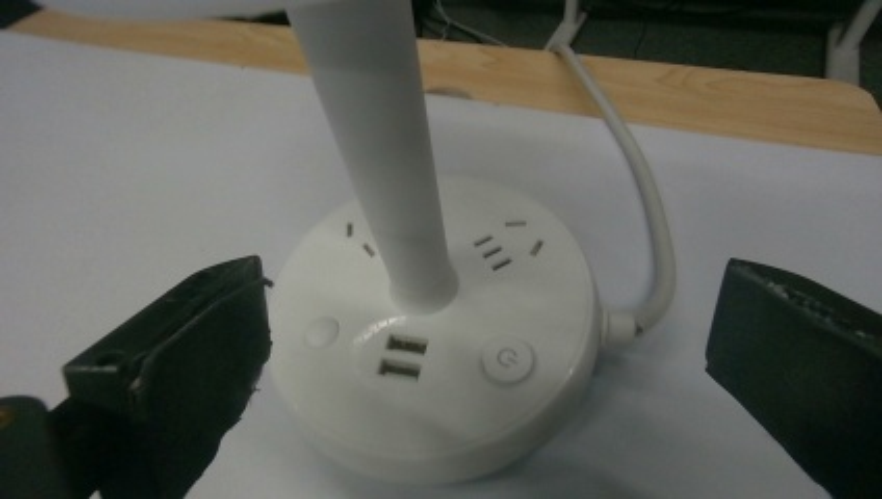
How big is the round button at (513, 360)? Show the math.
Actual size ≈ 1.5 cm
Edge pixels: (483, 360), (533, 360)
Apparent size = 533 − 483 = 50 px
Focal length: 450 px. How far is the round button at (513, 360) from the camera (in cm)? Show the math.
Distance from the camera = focal length × actual size ÷ apparent size = 450 × 1.5 ÷ 50 = 13.5 cm
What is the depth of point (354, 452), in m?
0.134
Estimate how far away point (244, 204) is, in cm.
24.6
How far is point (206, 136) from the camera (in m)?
0.290
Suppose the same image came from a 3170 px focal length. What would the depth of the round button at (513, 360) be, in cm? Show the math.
Distance from the camera = focal length × actual size ÷ apparent size = 3170 × 1.5 ÷ 50 = 95.1 cm
